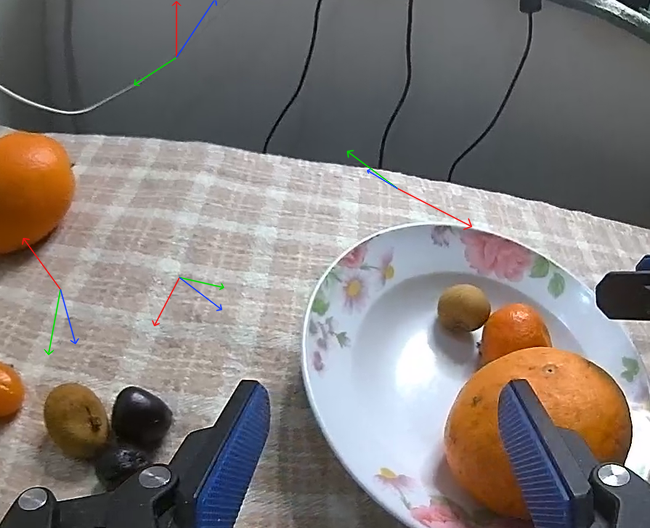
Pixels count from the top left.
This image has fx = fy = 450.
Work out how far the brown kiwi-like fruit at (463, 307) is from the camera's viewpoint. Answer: It's roughly 21.1 centimeters from the lens.
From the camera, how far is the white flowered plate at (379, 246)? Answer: Approximately 22.2 centimeters.
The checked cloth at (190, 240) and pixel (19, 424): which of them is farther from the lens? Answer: I'd go with the checked cloth at (190, 240).
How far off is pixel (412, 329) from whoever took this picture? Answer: Roughly 21.9 centimeters.
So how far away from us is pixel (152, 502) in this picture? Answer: It's about 6.9 centimeters away.
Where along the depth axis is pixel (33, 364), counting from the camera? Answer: The depth is 17.2 centimeters.
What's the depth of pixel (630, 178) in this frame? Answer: Approximately 46.5 centimeters.
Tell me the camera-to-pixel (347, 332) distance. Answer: 19.2 centimeters from the camera.
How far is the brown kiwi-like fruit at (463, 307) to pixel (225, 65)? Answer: About 34.5 centimeters, straight-line.
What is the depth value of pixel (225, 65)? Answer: 41.3 centimeters.
